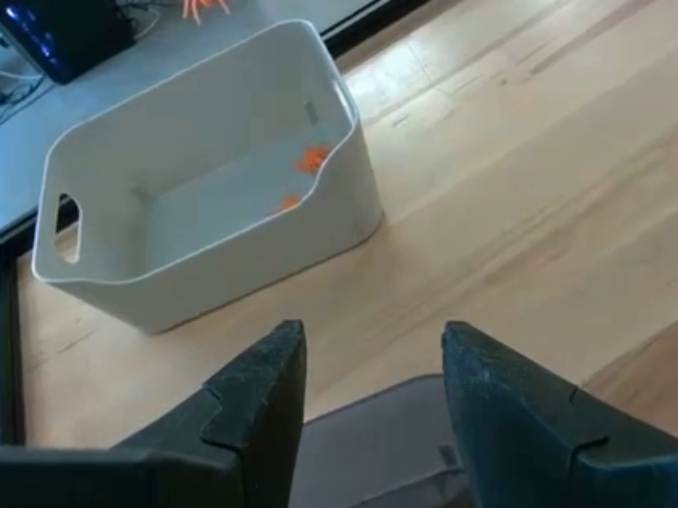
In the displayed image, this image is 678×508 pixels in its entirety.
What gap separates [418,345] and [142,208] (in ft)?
0.780

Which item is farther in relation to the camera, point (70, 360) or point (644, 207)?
point (70, 360)

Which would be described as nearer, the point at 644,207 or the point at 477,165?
the point at 644,207

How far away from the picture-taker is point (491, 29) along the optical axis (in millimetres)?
394

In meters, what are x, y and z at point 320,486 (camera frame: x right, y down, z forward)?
(-0.009, 0.109, 0.244)

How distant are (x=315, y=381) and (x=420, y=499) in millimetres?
79

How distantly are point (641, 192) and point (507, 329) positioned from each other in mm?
105

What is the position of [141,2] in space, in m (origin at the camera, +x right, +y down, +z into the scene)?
(-1.098, -1.395, 2.870)

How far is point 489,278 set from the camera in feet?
0.910

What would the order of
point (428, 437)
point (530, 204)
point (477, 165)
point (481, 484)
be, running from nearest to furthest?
point (481, 484) → point (428, 437) → point (530, 204) → point (477, 165)

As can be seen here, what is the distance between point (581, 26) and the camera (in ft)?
1.196

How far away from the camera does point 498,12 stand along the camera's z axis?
403 millimetres

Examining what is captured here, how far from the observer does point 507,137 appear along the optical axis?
32.8 centimetres

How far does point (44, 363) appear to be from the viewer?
347mm

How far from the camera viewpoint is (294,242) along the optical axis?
0.291m

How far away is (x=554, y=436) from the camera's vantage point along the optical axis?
0.064 meters

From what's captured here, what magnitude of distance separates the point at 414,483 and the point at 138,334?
0.655 feet

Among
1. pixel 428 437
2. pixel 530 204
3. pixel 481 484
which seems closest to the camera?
pixel 481 484

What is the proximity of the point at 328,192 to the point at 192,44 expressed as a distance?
98.29 inches

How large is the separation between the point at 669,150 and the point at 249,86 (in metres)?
0.256

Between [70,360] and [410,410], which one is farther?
[70,360]

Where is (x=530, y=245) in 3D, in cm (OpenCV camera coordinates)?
(10.2, -0.4, 28.1)

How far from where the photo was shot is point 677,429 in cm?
21.2
